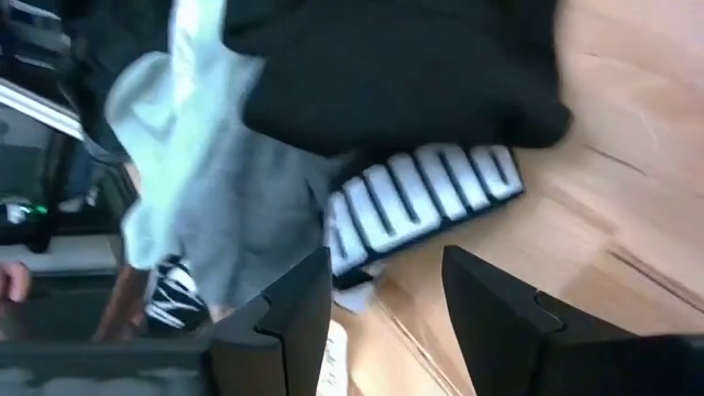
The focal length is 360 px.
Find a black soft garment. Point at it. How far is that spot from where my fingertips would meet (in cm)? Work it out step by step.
Where the fingertips would meet: pixel (393, 259), depth ≈ 10.9 cm
Black soft garment: pixel (394, 76), depth ≈ 11.4 cm
Ahead = object depth − fingertip depth = 11.4 − 10.9 = 0.5 cm
Right of the fingertips ≈ 0.1 cm
Down from the fingertips ≈ -5.8 cm
Straight-line distance = √(ahead² + right² + down²) = √(0.5² + 0.1² + (-5.8)²) = 5.8 cm
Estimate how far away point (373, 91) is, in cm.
11.5
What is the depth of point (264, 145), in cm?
16.2
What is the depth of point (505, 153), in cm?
11.3
